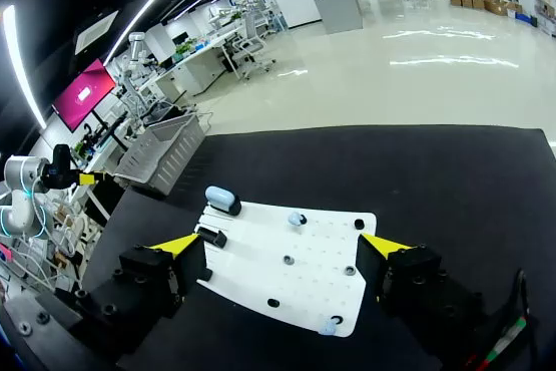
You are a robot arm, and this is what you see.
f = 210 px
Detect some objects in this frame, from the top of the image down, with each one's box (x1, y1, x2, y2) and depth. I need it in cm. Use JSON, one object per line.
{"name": "gray office chair", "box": [232, 13, 275, 80], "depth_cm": 276.6}
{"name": "gray plastic basket", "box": [114, 115, 204, 196], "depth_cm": 66.1}
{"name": "light blue cylindrical object", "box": [205, 186, 235, 212], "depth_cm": 31.2}
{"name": "white perforated board", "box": [198, 202, 377, 337], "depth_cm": 25.3}
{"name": "light blue cylindrical object", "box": [288, 212, 306, 226], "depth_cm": 27.5}
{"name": "black plastic part", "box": [197, 227, 227, 249], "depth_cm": 29.0}
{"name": "light blue cylindrical object", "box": [319, 318, 338, 336], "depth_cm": 17.8}

